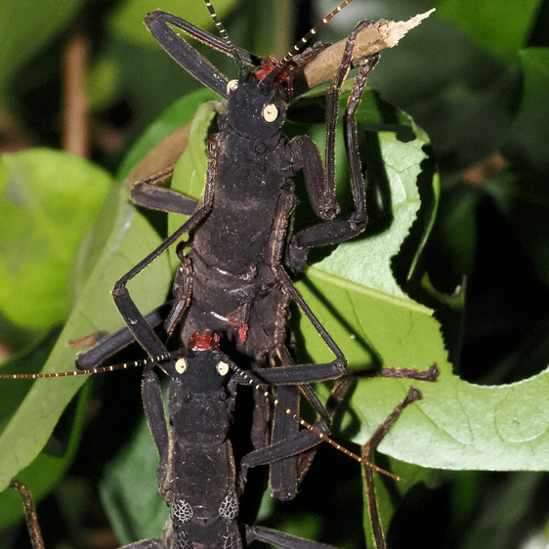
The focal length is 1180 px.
Comparing how far the broken pale stick at [361, 47] and the green leaf at [35, 232] are from the camera, the nearer is the broken pale stick.
